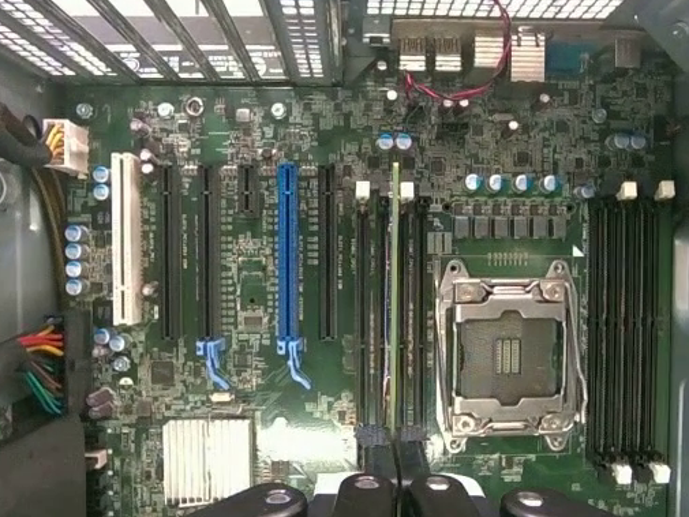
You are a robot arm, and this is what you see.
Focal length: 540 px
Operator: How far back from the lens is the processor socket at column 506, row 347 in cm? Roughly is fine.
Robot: 28cm
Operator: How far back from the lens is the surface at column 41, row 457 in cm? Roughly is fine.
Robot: 23cm
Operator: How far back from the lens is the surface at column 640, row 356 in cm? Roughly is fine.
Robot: 28cm
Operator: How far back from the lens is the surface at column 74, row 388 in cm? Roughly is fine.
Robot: 27cm
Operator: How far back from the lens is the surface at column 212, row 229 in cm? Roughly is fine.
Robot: 28cm
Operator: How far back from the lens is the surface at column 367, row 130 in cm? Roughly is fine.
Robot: 28cm
